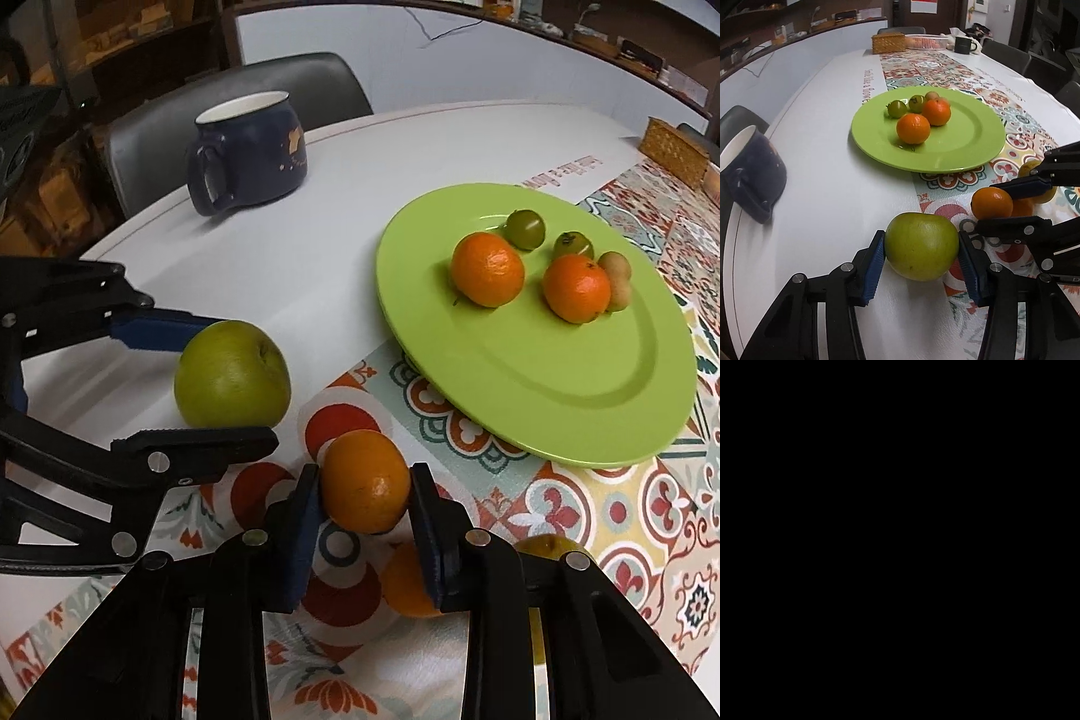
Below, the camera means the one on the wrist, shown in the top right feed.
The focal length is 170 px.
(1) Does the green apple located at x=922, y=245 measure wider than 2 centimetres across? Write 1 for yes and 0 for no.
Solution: 1
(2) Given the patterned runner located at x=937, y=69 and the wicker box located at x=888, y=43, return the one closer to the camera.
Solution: the patterned runner
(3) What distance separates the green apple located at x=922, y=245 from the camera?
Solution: approx. 9.3 centimetres
